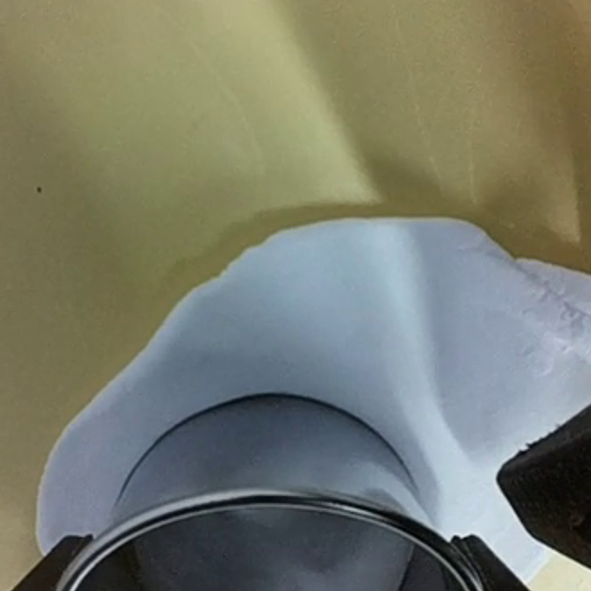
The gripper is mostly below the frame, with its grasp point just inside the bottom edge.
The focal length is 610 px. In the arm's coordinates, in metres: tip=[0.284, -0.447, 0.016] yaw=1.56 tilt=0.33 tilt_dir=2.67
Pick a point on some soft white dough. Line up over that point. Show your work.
Soft white dough: at (462, 347)
Where the gripper would land: (279, 563)
Error right in the image ~ 0.030 m
Error up in the image ~ 0.037 m
Image right, in the arm's axes = (cos(yaw), sin(yaw)) = (cos(1.56), sin(1.56)) = (0.011, 1.000)
Image up, in the arm's axes = (-sin(yaw), cos(yaw)) = (-1.000, 0.011)
Move = error right * image right + error up * image up = 0.030 * (0.011, 1.000) + 0.037 * (-1.000, 0.011) = (-0.037, 0.030) m
New position = tip + move = (0.284, -0.447) + (-0.037, 0.030) = (0.247, -0.417) m
Length of the move = sqrt((-0.037)**2 + 0.030**2) = 0.048 m
Lined up before the move (within 0.02 m)? 0.048 >= 0.02, so no
